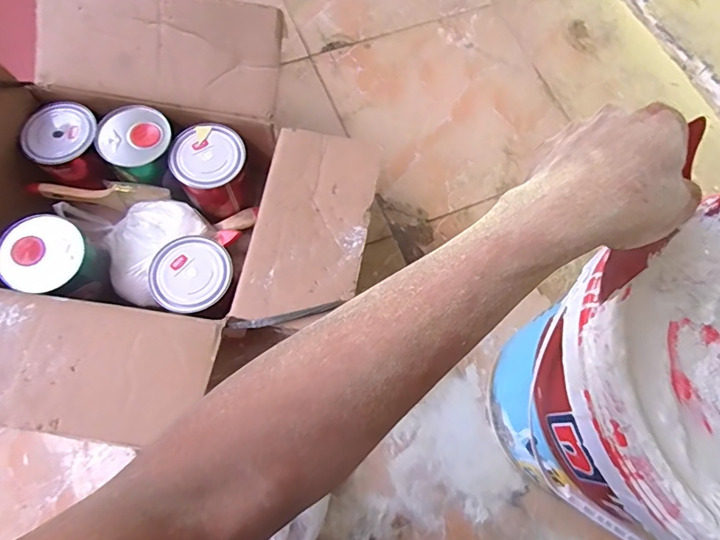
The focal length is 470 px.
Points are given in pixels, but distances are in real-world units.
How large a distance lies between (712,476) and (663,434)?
0.04 metres

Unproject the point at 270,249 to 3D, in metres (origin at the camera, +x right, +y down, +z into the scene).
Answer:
(-0.112, -0.026, 0.590)

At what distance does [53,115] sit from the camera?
681 millimetres

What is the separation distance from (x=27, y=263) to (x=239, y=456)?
508 mm

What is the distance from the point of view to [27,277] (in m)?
0.58

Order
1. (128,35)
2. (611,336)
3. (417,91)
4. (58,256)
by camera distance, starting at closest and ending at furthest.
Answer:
1. (611,336)
2. (58,256)
3. (128,35)
4. (417,91)

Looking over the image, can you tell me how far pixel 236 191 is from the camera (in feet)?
2.42

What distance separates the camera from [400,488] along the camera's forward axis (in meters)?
0.65

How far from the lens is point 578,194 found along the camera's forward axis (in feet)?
0.78

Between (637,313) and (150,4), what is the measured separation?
684 mm

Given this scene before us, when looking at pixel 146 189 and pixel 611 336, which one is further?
pixel 146 189

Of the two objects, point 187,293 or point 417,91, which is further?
point 417,91

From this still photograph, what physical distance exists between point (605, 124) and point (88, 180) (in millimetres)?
726

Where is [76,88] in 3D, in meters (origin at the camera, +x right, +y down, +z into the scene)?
(-0.417, -0.267, 0.689)

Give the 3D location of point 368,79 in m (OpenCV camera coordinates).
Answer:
(0.016, -0.360, 0.884)

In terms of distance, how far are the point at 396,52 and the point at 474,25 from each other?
0.18 metres

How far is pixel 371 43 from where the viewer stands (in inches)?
36.07

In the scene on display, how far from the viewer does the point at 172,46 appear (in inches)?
25.73

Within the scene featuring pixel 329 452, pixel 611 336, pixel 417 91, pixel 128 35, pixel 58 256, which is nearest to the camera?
pixel 329 452

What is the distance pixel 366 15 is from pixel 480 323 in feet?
2.88

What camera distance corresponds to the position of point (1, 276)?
0.58m

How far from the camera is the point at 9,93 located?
2.126 feet

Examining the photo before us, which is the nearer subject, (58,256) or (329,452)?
(329,452)
